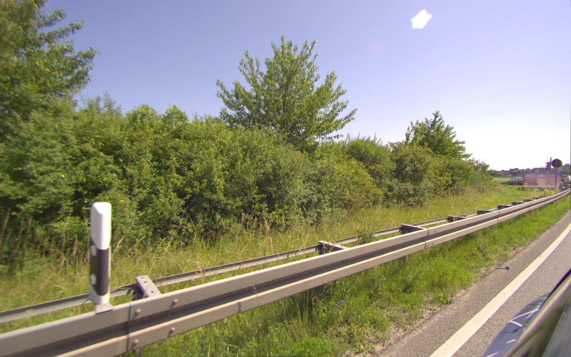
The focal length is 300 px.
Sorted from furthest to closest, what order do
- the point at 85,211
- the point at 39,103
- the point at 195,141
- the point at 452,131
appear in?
the point at 452,131 → the point at 195,141 → the point at 39,103 → the point at 85,211

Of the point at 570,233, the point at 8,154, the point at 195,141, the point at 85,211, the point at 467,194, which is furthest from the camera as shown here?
the point at 467,194

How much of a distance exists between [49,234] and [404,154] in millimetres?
13603

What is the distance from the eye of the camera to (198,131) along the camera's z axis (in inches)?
288

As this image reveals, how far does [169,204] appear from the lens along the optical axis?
18.1ft

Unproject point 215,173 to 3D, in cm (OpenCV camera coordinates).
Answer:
(-137, -4, 609)

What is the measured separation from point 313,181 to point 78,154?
5947 mm

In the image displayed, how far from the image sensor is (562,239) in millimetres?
7269

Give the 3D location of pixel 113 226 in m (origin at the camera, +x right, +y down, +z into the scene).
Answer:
(-2.99, 0.88, 5.25)

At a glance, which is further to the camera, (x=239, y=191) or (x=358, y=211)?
(x=358, y=211)

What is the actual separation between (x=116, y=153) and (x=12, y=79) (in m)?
2.37

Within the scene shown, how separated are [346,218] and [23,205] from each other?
7.60 meters

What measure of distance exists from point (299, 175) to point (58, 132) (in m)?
5.17

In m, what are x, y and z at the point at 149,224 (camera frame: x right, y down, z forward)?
(-2.49, 0.89, 5.55)

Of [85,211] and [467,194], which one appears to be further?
[467,194]

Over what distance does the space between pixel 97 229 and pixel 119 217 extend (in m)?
0.81

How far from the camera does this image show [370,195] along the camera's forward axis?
1195 centimetres

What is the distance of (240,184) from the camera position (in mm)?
6995

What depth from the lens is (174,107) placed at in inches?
311

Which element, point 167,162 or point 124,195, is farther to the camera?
point 167,162

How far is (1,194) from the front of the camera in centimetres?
461

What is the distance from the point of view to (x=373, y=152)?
13.2 metres

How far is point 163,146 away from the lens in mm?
6505
